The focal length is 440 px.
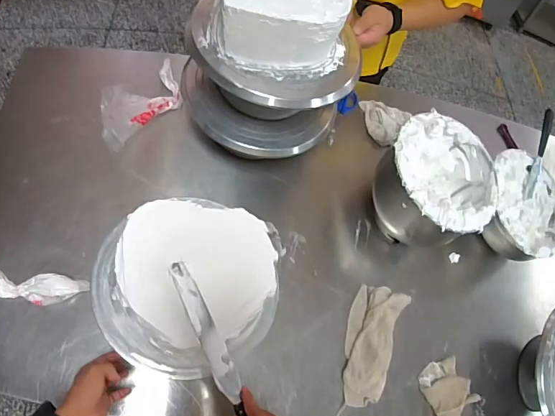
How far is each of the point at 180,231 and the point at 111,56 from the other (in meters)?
0.55

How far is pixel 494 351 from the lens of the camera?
0.86 m

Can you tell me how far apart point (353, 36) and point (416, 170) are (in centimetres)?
27.0

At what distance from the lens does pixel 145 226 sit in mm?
577

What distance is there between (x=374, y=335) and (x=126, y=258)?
19.11 inches

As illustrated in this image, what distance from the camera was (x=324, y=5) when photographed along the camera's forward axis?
0.59m

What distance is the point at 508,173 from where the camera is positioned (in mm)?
887

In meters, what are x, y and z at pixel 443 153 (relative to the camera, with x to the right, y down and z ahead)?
(0.336, -0.106, 0.836)

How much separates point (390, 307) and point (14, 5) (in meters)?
2.17

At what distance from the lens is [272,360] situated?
760 millimetres

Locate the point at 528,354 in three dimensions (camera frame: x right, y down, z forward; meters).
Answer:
(0.605, 0.318, 0.869)

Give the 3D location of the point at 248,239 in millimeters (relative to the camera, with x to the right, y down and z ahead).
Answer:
(-40, 42, 603)

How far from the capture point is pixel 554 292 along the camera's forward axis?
3.192 ft

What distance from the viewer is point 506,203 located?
88.3 cm

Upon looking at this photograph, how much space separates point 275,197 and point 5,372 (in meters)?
0.62

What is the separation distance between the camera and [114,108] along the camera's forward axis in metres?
0.80

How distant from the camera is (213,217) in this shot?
603mm

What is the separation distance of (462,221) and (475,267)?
321mm
